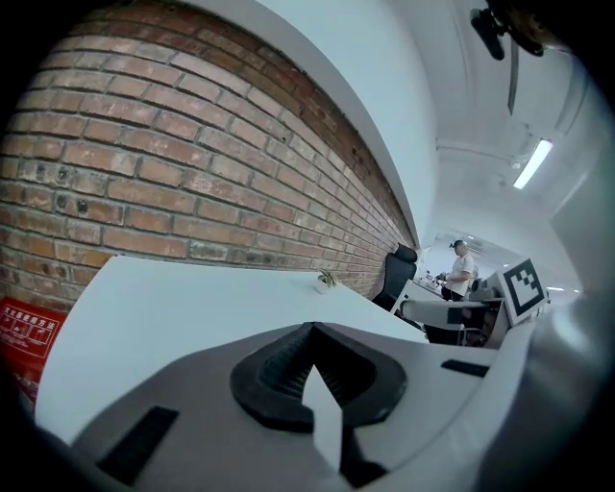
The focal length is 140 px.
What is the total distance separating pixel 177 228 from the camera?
0.942 feet

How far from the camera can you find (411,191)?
3.200 ft

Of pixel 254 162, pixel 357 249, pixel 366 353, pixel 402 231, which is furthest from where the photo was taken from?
pixel 402 231

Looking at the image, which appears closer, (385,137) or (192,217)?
(192,217)

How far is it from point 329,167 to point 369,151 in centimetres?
30.9

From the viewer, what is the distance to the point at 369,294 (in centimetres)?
148.3

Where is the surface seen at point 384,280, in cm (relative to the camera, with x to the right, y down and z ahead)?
(78.7, 33.8, 138.4)

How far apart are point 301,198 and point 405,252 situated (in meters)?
1.439

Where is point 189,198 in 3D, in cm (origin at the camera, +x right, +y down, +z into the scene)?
(-29.2, -12.1, 28.7)

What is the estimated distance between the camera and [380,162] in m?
0.684

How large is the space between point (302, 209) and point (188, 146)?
397mm

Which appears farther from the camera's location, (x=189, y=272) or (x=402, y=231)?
(x=402, y=231)

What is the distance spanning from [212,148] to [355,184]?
0.632 metres

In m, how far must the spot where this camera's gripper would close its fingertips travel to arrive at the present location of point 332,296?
0.401

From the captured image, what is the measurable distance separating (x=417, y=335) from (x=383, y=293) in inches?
41.50

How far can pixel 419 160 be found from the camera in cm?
94.1

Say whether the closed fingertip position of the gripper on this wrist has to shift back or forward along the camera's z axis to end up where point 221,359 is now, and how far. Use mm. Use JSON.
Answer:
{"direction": "back", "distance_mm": 58}

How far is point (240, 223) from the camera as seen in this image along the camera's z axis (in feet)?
1.308

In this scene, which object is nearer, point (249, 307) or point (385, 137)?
point (249, 307)

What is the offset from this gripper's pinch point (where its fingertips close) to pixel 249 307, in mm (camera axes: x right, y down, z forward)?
(-134, 75, 172)

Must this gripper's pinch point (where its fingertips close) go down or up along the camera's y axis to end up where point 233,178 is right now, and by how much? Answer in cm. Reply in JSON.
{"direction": "up", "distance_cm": 24.1}

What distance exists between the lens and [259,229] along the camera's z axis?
445 millimetres

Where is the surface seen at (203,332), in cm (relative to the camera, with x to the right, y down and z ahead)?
(-16.4, 13.1, 17.7)

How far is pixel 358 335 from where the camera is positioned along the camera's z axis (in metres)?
0.083

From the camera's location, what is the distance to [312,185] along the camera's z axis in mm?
524

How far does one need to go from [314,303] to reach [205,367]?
38.3 centimetres

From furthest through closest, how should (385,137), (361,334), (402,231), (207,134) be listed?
(402,231) > (385,137) > (207,134) > (361,334)
